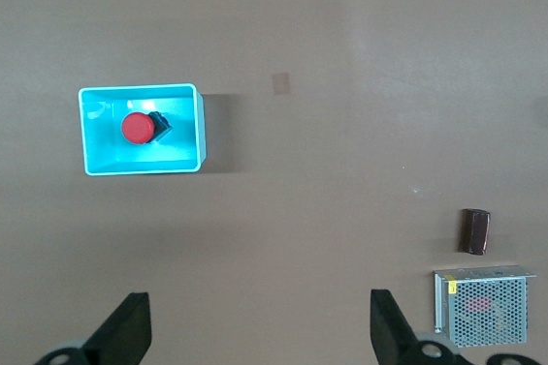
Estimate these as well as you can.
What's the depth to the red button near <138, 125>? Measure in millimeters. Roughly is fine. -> About 442 mm
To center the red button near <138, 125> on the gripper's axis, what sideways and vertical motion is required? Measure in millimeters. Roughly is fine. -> Left: 165 mm, up: 76 mm
